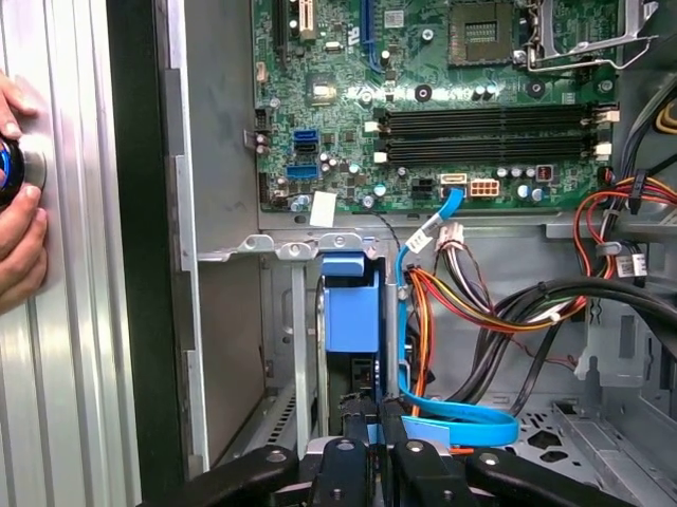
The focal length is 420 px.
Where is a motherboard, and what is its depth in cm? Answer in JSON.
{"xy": [394, 102], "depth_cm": 29.2}
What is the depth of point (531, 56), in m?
0.274
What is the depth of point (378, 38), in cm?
29.0
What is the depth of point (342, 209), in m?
0.303
